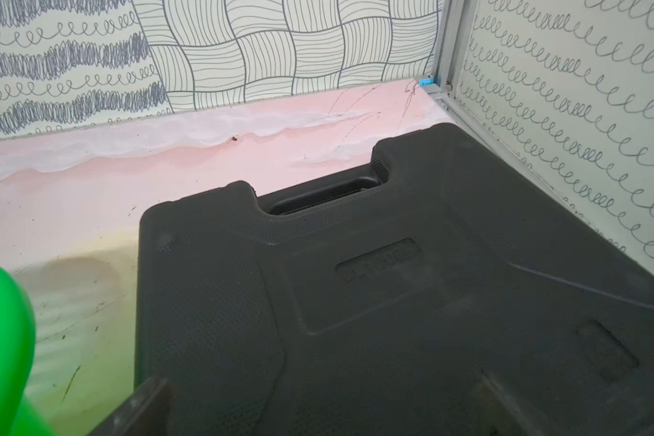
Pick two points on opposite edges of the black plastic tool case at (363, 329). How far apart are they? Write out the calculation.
Real size ≈ 22.3 cm
Opposite edges: (137, 377), (645, 271)
Size in the image = √((645 − 137)² + (377 − 271)²) = 519 px
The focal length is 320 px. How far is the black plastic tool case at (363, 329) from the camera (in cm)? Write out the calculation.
Distance from the camera = focal length × real size / size in the image = 320 × 22.3 / 519 = 13.7 cm
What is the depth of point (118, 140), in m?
0.370
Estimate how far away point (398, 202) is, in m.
0.184
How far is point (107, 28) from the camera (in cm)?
36.7
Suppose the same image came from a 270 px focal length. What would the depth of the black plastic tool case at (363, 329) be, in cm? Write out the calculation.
Distance from the camera = focal length × real size / size in the image = 270 × 22.3 / 519 = 11.6 cm
